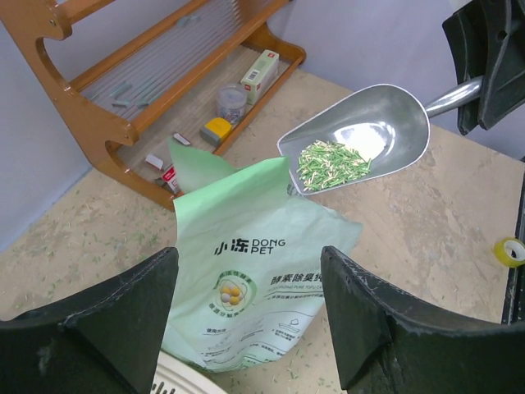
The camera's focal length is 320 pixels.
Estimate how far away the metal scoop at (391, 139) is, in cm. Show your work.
Real size ~ 7.9 cm
Edge pixels: (369, 87), (404, 168)
Size in the image = sqrt((404 - 369)**2 + (168 - 87)**2) = 88 px
Depth = focal length * real size / size in the image = 320 * 7.9 / 88 = 28.7 cm
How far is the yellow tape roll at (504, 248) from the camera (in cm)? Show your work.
Real size ~ 4.7 cm
Edge pixels: (509, 237), (509, 266)
Size in the image = 266 - 237 = 29 px
Depth = focal length * real size / size in the image = 320 * 4.7 / 29 = 51.9 cm
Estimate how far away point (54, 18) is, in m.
0.30
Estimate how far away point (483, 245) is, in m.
0.54
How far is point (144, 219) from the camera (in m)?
0.52
